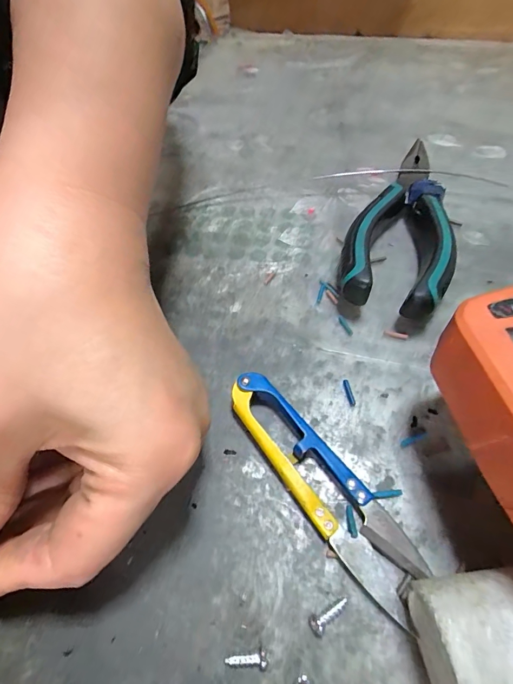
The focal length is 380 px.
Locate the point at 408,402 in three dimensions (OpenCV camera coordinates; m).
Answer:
(0.065, 0.026, 0.162)

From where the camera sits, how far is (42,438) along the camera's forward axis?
101mm

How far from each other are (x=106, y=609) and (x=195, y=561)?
3.2cm

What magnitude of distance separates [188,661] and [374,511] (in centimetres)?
7.7

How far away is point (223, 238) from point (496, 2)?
0.372 meters

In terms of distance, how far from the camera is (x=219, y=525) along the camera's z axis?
13.8 cm

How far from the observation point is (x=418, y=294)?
16.9cm

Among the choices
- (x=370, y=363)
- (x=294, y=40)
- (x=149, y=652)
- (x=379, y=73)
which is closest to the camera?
(x=149, y=652)

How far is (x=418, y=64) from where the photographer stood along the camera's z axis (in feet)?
1.152

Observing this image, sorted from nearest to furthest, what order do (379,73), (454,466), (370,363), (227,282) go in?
(454,466) < (370,363) < (227,282) < (379,73)

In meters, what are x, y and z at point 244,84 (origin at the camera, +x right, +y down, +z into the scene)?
(-0.011, -0.239, 0.349)

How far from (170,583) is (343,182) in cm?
24.1

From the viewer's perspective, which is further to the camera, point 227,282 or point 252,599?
point 227,282

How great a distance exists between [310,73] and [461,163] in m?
0.180

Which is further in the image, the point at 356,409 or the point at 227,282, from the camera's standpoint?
the point at 227,282

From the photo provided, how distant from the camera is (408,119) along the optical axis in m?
0.297

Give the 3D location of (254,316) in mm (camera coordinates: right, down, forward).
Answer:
(-1, -13, 195)

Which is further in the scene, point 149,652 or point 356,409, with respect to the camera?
point 356,409

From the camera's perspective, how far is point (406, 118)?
0.299 metres

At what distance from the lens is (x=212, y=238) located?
228mm

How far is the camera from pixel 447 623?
0.324 feet

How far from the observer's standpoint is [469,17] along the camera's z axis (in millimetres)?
370

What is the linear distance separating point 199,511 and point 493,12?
505mm
